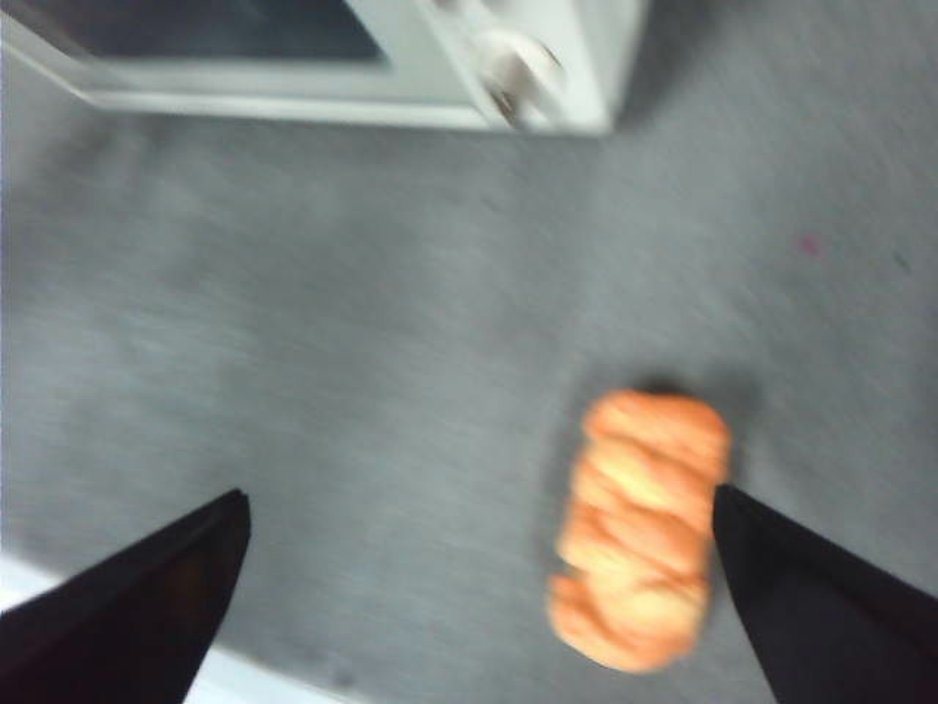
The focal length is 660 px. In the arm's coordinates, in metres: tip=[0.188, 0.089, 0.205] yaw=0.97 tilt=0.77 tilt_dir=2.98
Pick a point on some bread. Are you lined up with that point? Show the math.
Bread: pixel (642, 527)
Spot straight below the gripper: (624, 537)
Error right in the picture: about 0.007 m
Error up in the picture: about 0.004 m
Picture right, in the arm's axes = (cos(yaw), sin(yaw)) = (cos(0.97), sin(0.97)) = (0.565, 0.825)
Picture up, in the arm's axes = (-sin(yaw), cos(yaw)) = (-0.825, 0.565)
Move = error right * picture right + error up * picture up = 0.007 * (0.565, 0.825) + 0.004 * (-0.825, 0.565) = (0.001, 0.008) m
Target = tip + move = (0.188, 0.089) + (0.001, 0.008) = (0.189, 0.097) m
Distance to move = sqrt(0.001^2 + 0.008^2) = 0.008 m
Lined up (within 0.02 m)? 0.008 < 0.02, so yes
